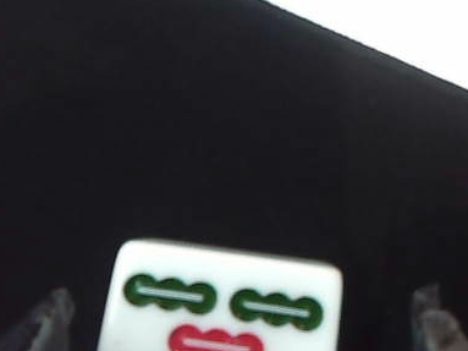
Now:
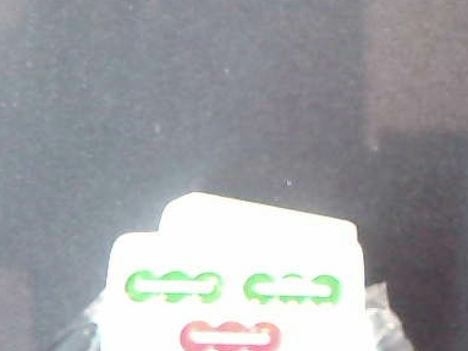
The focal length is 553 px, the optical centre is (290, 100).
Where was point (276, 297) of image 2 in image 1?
moved
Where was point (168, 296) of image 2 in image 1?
moved
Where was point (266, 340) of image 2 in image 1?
moved
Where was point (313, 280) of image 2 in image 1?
moved
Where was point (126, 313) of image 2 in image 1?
moved
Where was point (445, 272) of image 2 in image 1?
out of view
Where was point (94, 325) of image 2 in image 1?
on the gripper
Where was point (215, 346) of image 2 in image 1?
moved
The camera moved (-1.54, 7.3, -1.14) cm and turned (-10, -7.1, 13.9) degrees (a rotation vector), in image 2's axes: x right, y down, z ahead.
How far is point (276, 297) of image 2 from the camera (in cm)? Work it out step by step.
In image 1: it moved, so can't triangulate
Depth by eye ~ 9.7 cm
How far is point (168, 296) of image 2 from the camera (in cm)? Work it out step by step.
In image 1: it moved, so can't triangulate
Depth by eye ~ 9.6 cm
